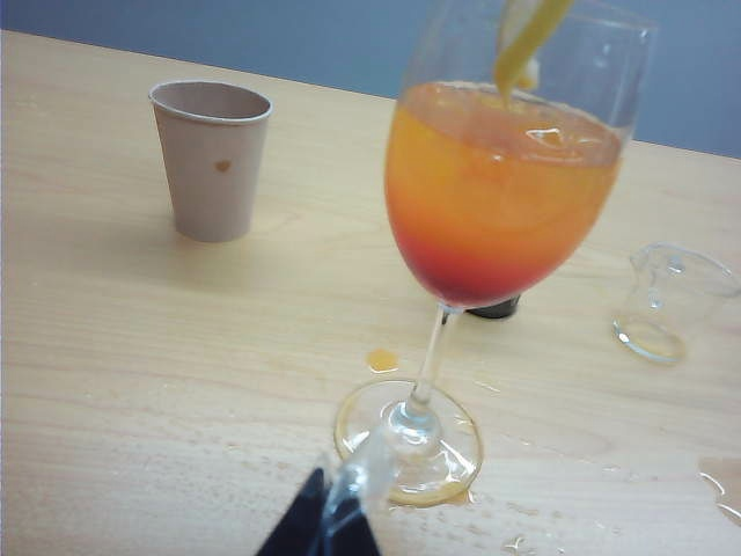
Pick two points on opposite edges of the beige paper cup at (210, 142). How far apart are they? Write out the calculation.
Actual span ≈ 11.0 cm
Edge pixels: (210, 82), (210, 241)
Apparent span = 241 − 82 = 159 px
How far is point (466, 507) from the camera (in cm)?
23.9
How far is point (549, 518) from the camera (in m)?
0.243
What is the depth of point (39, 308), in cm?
29.3
